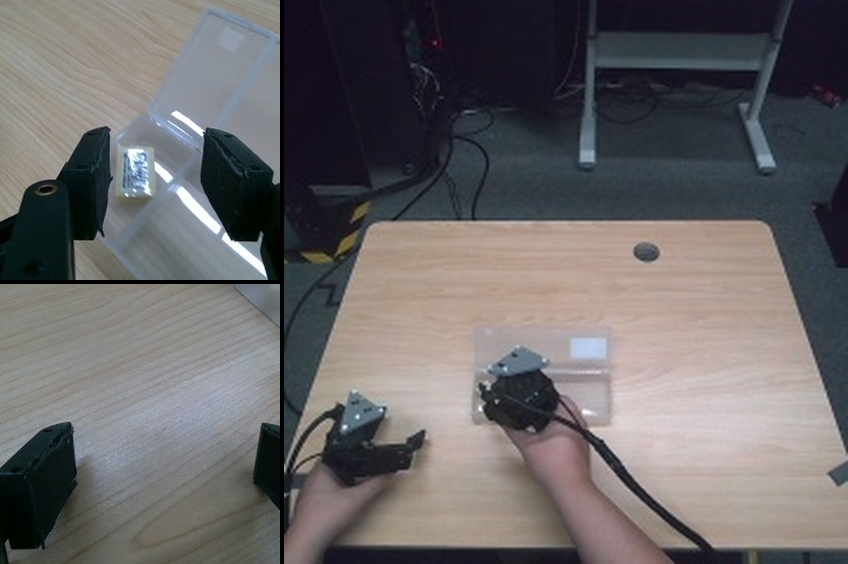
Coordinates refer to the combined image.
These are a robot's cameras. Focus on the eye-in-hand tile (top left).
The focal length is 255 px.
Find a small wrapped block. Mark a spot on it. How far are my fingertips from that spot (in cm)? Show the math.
Where the fingertips would meet: pixel (156, 154), depth ≈ 11.2 cm
Small wrapped block: pixel (135, 173), depth ≈ 15.4 cm
Ahead = object depth - fingertip depth = 15.4 - 11.2 = 4.2 cm
Right of the fingertips ≈ -0.9 cm
Down from the fingertips ≈ 1.4 cm
Distance = √(ahead² + right² + down²) = √(4.2² + (-0.9)² + 1.4²) = 4.5 cm
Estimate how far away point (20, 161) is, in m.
0.167
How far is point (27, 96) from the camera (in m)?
0.200
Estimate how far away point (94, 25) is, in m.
0.256
